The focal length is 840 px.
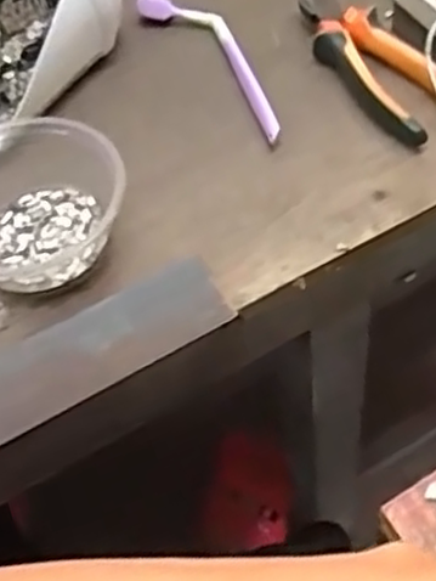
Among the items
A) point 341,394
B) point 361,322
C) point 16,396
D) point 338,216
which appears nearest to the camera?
point 16,396

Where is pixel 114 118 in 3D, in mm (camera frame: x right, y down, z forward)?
(-70, -117, 567)

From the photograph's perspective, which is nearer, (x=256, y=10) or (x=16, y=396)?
(x=16, y=396)

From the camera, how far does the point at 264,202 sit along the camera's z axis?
0.50 meters

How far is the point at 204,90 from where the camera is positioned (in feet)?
1.86

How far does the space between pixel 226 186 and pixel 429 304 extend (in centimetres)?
81.4

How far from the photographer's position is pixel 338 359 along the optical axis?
58.5cm

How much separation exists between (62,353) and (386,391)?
0.90 m

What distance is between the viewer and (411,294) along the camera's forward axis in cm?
126.0

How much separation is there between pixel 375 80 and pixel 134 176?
0.578 feet

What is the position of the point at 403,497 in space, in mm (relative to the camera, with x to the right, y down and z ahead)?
(96, 106, 442)

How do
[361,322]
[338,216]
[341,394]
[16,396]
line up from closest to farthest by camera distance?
1. [16,396]
2. [338,216]
3. [361,322]
4. [341,394]

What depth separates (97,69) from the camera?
23.09 inches

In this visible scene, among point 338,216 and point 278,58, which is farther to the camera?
point 278,58

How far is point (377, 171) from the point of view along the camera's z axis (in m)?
0.51

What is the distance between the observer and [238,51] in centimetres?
57.1

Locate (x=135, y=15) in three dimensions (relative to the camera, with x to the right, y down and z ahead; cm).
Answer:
(-6.0, -19.9, 59.9)

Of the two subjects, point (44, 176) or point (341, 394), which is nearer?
point (44, 176)

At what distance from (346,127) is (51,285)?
0.21 m

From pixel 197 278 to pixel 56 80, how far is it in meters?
0.17

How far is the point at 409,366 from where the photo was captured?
126.8 cm

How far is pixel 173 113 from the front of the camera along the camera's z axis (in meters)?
0.56

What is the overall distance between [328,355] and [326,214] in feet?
0.39
